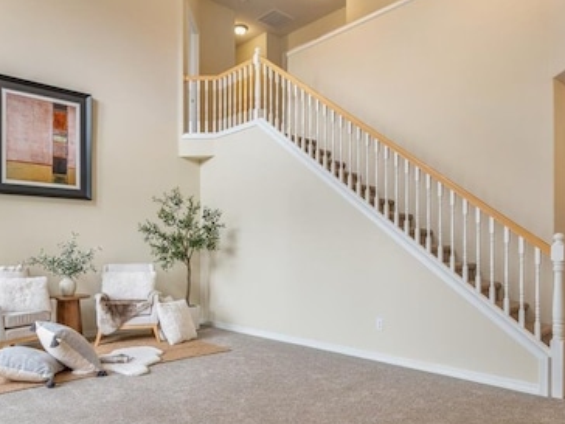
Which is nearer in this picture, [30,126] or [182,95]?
[30,126]

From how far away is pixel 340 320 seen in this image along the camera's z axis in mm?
4942

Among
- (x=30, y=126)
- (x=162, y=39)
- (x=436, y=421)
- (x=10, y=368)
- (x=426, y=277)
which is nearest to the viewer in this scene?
(x=436, y=421)

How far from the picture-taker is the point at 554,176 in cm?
454

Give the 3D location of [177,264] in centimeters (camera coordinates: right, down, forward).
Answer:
(-147, 74, 654)

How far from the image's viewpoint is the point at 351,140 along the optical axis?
5378 mm

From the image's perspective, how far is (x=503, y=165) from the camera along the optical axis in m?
4.90

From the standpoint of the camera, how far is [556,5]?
4.48m

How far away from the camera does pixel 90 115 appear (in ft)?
18.8

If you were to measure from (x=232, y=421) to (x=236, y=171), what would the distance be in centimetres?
382

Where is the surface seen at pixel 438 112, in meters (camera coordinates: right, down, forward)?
(1.79, -1.14, 5.52)

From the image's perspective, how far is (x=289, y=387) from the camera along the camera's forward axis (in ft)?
12.1

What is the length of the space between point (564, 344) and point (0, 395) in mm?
4200

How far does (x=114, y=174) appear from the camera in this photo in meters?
6.00

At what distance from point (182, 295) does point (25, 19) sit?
3.92 m

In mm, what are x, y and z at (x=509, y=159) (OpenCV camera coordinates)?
(2287, -531, 4860)

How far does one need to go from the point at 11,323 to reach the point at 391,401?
11.0 feet

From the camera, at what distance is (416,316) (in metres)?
4.36

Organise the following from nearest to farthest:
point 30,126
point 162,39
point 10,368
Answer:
point 10,368, point 30,126, point 162,39

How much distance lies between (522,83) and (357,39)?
7.70ft

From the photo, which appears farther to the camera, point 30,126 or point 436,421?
point 30,126

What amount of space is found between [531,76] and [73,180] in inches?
200

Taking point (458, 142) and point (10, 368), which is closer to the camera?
point (10, 368)
